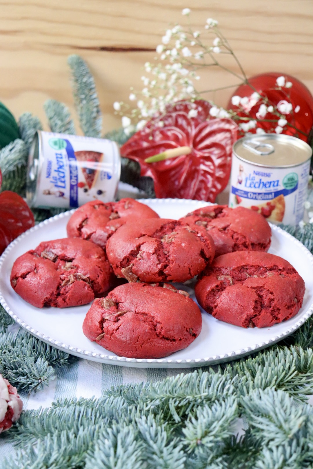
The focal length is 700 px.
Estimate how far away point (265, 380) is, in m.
0.45
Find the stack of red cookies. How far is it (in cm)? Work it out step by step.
Location: (156, 264)
Opposite edges: (13, 273), (299, 276)
Apparent size = sqrt((299 - 13)^2 + (276 - 273)^2) = 286 px
Actual size ≈ 20.6 cm
Depth = focal length * actual size / apparent size = 700 * 20.6 / 286 = 50.4 cm
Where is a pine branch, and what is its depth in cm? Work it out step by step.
Location: (85, 97)
Opposite edges: (75, 55), (94, 136)
Apparent size = sqrt((94 - 75)^2 + (136 - 55)^2) = 83 px
Actual size ≈ 8.4 cm
Depth = focal length * actual size / apparent size = 700 * 8.4 / 83 = 70.8 cm
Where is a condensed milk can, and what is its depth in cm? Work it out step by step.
Location: (71, 170)
Opposite edges: (27, 174), (120, 166)
Apparent size = sqrt((120 - 27)^2 + (174 - 166)^2) = 93 px
Actual size ≈ 8.2 cm
Depth = focal length * actual size / apparent size = 700 * 8.2 / 93 = 61.7 cm
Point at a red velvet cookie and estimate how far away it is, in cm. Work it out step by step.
Location: (143, 320)
Opposite edges: (83, 322), (200, 319)
Apparent size = sqrt((200 - 83)^2 + (322 - 319)^2) = 117 px
Actual size ≈ 7.9 cm
Depth = focal length * actual size / apparent size = 700 * 7.9 / 117 = 47.3 cm
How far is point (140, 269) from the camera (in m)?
0.50
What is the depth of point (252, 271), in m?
0.51
